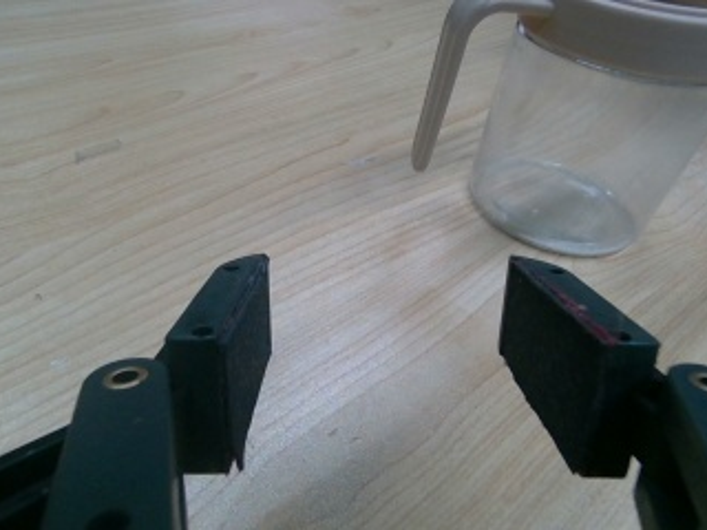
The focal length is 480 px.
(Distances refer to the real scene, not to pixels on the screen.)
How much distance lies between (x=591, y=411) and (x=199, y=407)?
0.200ft

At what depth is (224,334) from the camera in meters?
0.07

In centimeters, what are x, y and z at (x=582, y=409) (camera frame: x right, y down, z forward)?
(3.7, 2.4, 7.9)

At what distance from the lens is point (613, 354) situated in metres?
0.07

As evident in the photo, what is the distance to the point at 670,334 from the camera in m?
0.23

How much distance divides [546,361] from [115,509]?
7.2cm

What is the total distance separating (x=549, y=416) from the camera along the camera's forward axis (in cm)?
8.9

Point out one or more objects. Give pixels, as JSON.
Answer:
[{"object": "jug", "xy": [606, 122]}]

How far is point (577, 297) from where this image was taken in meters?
0.09

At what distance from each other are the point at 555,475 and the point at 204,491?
0.13 m

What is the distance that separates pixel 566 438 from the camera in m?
0.08

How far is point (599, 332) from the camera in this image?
0.248 ft

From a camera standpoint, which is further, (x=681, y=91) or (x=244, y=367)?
(x=681, y=91)

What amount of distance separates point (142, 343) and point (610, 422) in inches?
6.81

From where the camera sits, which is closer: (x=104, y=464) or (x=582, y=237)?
(x=104, y=464)

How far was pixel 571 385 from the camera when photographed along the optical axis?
0.08 metres

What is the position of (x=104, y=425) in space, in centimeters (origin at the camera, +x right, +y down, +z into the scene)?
(-3.0, 1.9, 5.6)

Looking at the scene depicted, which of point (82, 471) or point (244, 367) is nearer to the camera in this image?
point (82, 471)
